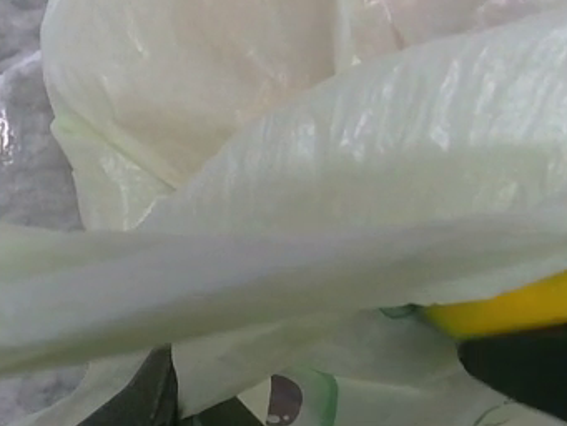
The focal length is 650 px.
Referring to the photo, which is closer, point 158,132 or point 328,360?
point 158,132

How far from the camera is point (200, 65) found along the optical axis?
0.806 feet

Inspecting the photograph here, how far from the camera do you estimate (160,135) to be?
0.238 m

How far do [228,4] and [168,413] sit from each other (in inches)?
7.42

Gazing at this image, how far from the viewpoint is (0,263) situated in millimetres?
216

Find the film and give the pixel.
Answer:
(226, 366)

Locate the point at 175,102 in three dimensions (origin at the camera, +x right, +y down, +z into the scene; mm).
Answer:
(-40, -40, 240)

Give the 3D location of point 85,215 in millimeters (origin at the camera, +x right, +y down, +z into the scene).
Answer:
(-71, 1, 229)

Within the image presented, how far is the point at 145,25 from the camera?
0.237 metres

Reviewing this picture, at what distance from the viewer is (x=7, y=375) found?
8.74 inches

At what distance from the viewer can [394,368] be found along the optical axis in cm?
26.2

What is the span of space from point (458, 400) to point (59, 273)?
16.3cm

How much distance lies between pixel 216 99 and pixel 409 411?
0.143 meters

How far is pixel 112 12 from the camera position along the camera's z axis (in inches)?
9.14

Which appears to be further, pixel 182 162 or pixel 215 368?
pixel 182 162

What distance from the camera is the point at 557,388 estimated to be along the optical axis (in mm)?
171

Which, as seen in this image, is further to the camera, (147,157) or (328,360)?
(328,360)

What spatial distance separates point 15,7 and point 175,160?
0.253ft
